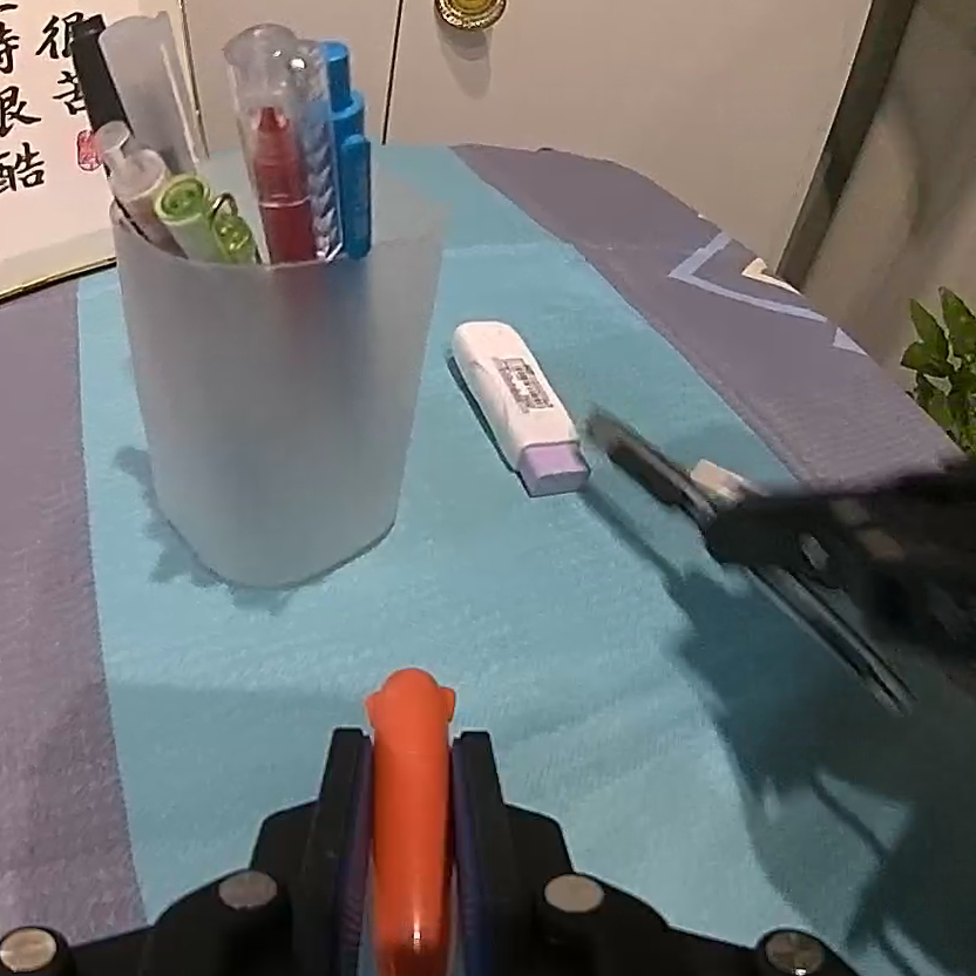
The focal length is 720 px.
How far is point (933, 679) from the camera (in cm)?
19.6
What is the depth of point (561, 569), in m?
0.206
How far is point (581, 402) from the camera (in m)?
0.264
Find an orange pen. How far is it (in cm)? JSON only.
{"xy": [413, 709], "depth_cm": 12.3}
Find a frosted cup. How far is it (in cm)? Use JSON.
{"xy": [276, 380], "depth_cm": 13.9}
